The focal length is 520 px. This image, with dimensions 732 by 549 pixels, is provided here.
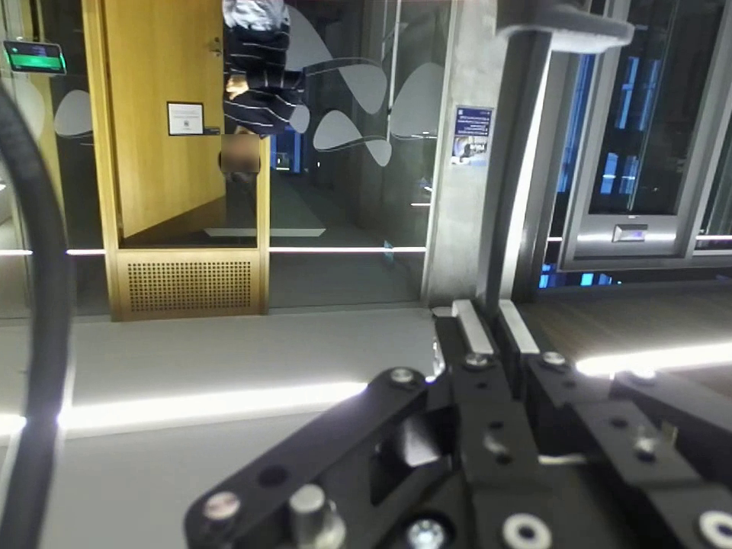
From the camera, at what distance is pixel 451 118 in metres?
3.829

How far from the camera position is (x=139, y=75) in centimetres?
334.8

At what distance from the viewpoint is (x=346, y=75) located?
3692mm

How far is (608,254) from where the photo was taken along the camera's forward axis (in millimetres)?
5283

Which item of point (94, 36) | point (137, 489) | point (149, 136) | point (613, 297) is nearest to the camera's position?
point (137, 489)

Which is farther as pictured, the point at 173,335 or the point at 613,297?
the point at 613,297

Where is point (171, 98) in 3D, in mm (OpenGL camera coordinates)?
(-1315, 1192, -3590)

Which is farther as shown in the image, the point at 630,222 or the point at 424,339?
the point at 630,222

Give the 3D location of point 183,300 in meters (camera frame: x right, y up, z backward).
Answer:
(-1.312, -0.190, -3.820)

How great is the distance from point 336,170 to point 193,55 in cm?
220.4

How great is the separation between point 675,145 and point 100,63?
511.3cm

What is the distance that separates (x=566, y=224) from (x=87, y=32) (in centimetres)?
412.3

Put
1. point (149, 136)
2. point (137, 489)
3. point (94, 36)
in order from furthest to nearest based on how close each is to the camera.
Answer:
point (149, 136)
point (94, 36)
point (137, 489)

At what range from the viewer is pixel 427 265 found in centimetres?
420.7

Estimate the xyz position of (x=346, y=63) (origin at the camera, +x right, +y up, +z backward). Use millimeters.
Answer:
(-132, 1481, -3668)

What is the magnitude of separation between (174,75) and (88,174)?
87.0 cm

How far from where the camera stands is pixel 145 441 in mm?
2456

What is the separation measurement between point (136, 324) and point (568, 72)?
3.822m

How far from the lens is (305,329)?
3794 millimetres

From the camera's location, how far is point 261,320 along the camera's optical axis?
3.898 meters

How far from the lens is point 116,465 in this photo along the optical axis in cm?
231.3

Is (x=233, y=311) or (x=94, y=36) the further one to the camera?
(x=233, y=311)

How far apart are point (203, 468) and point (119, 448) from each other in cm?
41.6
